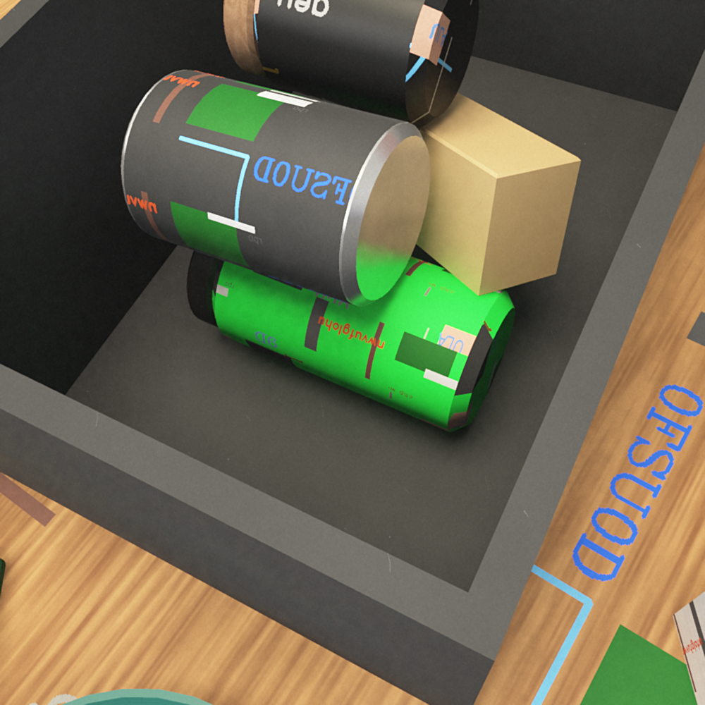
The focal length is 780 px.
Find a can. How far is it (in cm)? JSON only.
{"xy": [278, 183], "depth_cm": 28.5}
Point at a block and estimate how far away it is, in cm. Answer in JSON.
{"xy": [494, 198], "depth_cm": 31.0}
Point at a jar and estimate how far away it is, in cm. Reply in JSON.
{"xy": [372, 347], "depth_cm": 34.1}
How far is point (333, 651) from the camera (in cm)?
33.1
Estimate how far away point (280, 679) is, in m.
0.335
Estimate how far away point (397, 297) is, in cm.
34.0
